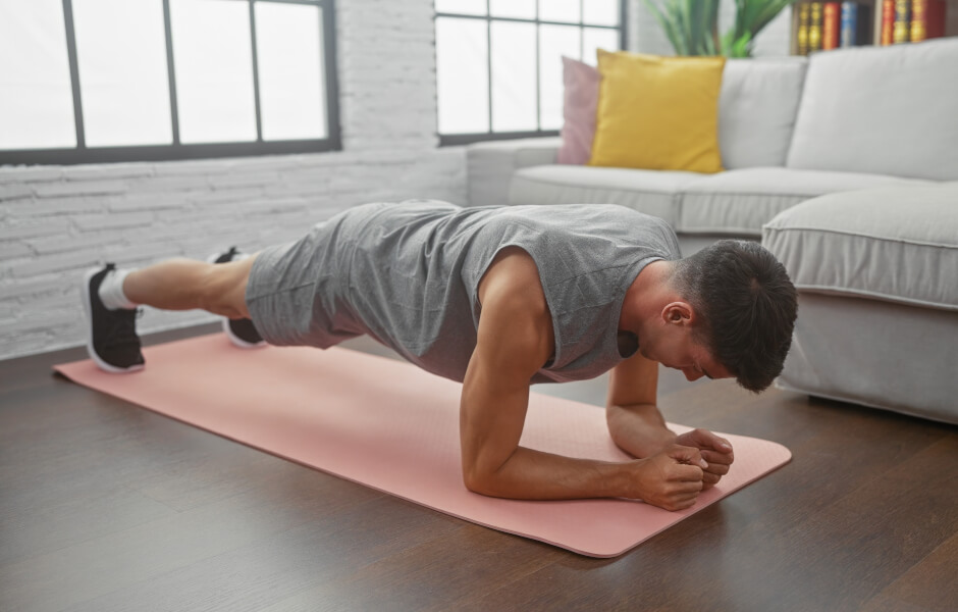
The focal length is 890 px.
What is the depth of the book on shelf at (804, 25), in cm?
423.0
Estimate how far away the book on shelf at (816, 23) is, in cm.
421.9
